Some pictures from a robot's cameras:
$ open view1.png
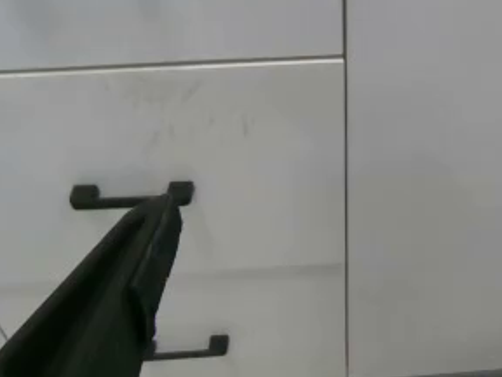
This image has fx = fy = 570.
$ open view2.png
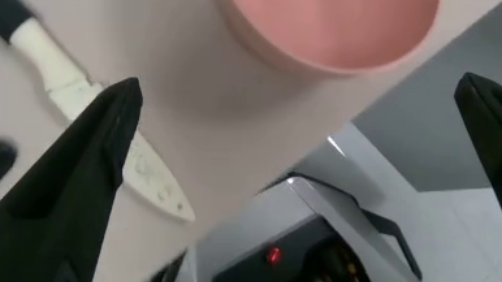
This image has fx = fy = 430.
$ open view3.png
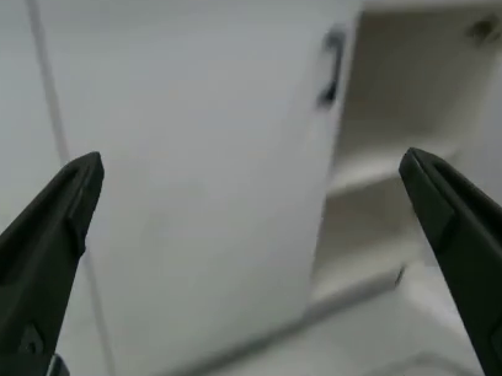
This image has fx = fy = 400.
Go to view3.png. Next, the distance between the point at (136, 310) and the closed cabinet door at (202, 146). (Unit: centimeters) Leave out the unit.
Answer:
27.3
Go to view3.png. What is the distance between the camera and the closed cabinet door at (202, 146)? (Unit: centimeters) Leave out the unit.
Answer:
51.4
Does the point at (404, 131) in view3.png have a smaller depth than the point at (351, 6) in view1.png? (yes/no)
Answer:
No
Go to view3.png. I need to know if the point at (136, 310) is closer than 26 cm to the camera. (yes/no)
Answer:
No
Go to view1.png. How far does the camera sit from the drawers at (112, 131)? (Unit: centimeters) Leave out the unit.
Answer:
50.2
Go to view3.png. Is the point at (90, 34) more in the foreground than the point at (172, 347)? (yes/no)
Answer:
Yes
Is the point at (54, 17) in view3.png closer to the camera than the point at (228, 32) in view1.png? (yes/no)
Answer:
Yes
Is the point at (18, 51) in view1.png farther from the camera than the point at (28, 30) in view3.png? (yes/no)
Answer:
Yes
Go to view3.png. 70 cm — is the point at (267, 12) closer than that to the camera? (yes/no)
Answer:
Yes
